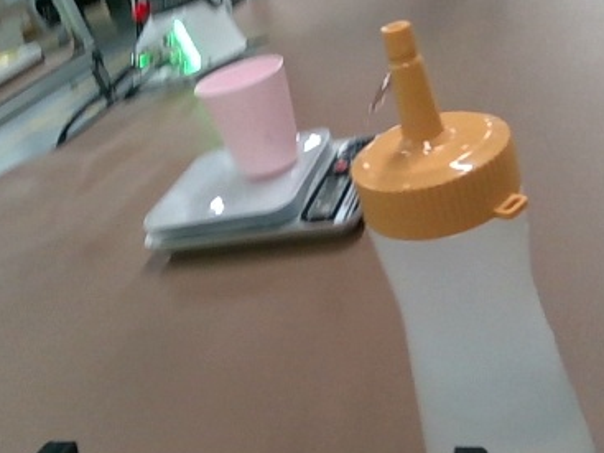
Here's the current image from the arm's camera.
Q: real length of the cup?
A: 4.1 inches
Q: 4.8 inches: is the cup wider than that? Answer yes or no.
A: No
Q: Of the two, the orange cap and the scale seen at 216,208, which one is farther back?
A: The scale
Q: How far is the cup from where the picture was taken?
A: 19.5 inches
